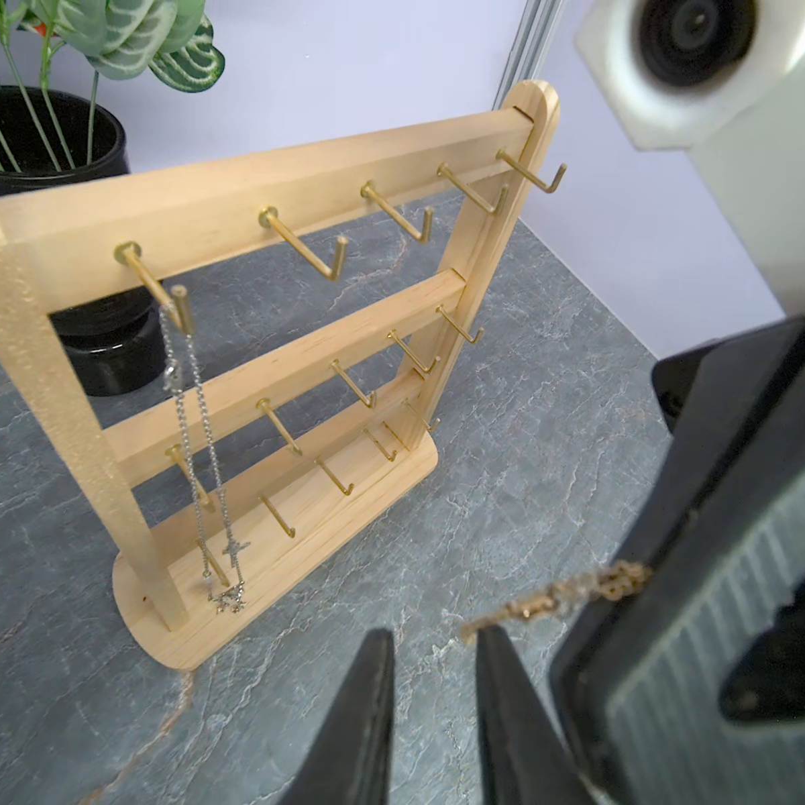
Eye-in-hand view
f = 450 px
Would cropping away the left half of the photo leave the part of the glossy black pot seen at [115, 350] in it?
No.

Turn this photo upside down. Is the brass hook seen at [271, 222] then to the left or right of the gripper?
Right.

Suppose someone pokes the glossy black pot seen at [115, 350] so it slides right in the picture; does it go away from the centre or toward the centre of the frame?
Toward the centre.

